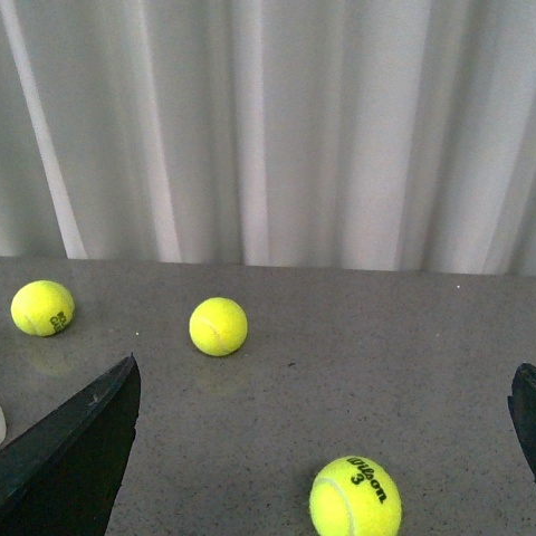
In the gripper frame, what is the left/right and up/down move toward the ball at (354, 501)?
right: 4.1cm; down: 21.7cm
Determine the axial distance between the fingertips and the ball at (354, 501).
around 10.8cm
